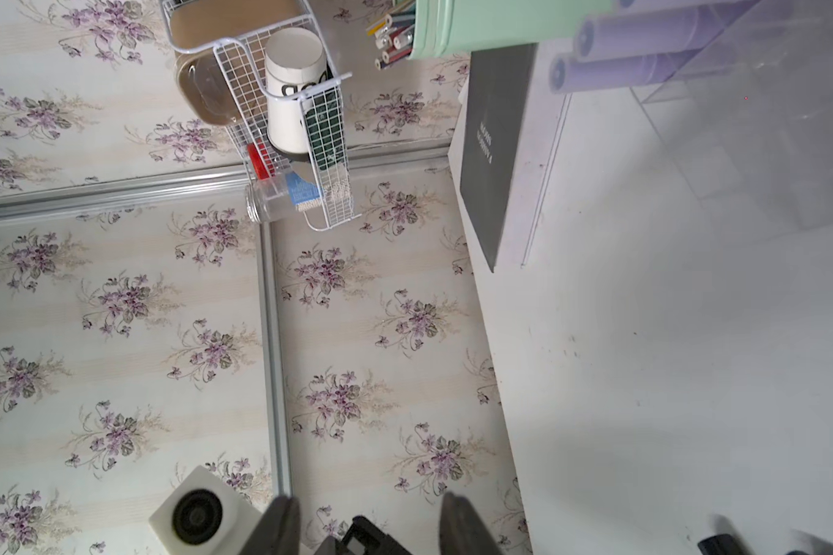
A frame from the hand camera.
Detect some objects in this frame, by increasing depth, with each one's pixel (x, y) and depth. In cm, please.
1. dark gray book: [514, 119]; 40.0 cm
2. white cup: [295, 58]; 42.7 cm

